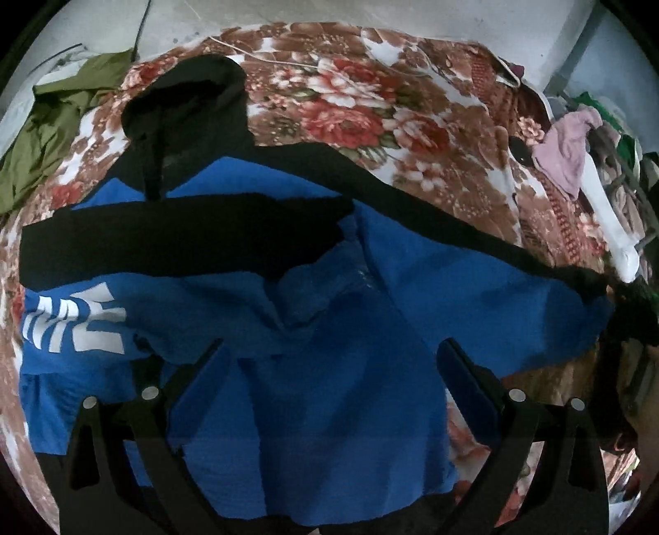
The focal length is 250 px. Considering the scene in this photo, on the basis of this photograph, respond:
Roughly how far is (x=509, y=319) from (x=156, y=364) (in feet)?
1.115

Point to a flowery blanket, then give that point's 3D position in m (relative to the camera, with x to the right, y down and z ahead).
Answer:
(371, 115), at (0.065, -0.269, 0.375)

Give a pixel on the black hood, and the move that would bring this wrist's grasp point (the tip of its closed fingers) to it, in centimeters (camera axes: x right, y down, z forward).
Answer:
(185, 107), offset (-21.1, -26.9, 12.8)

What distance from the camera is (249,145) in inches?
10.39

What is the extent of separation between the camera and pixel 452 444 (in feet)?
0.599

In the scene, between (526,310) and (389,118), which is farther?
(389,118)

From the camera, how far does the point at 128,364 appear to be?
164 millimetres

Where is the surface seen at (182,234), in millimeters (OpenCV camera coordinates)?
(-138, -34, 200)

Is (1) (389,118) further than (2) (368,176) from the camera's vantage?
Yes

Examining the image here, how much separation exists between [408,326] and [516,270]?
7.18 inches

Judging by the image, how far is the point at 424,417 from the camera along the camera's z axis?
0.154m

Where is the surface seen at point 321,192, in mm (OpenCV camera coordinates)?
(-13, -78, 241)

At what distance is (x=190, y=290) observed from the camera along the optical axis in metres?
0.179

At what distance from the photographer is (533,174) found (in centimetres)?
41.6

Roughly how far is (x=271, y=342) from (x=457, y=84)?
685 mm

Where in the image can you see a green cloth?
(54,124)

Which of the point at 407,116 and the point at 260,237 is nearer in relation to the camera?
the point at 260,237

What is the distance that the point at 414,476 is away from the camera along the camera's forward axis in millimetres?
137

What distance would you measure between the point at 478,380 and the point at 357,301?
0.126 meters

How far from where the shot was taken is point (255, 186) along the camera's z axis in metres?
0.229
